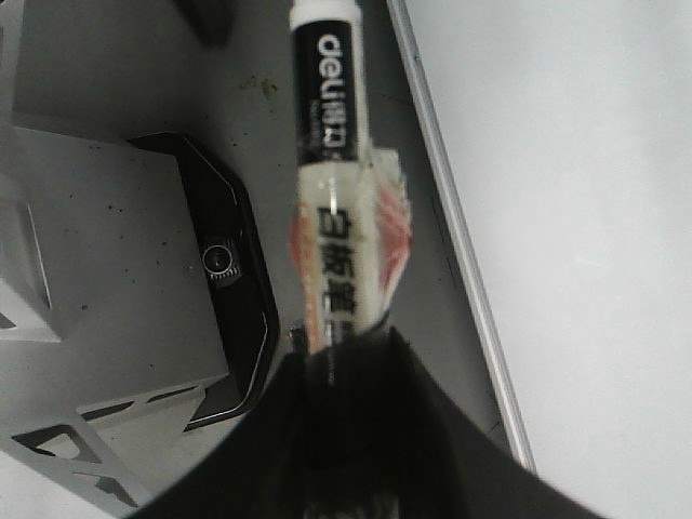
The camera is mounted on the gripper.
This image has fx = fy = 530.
**Tell me which of point (461, 475) and point (157, 236) sits nearer to the lens. Use a full sentence.**
Between point (461, 475) and point (157, 236), the one closer to the camera is point (461, 475).

**Estimate depth: point (120, 291). Roughly is fine. Use a full sentence.**
Seen from the camera, point (120, 291) lies at a depth of 634 mm.

**depth from camera for point (239, 84)
Roughly is fine. Use a full sentence.**
Point (239, 84) is at a depth of 1125 mm.

**Figure out whether point (71, 353) or point (177, 267) is nearer the camera. Use a full sentence.**
Point (177, 267) and point (71, 353) differ in depth, and the closer of them is point (71, 353).

**In this photo, does point (271, 453) lie less than 100 mm from the point the shot was taken from? Write 1 for yes and 0 for no.**
1

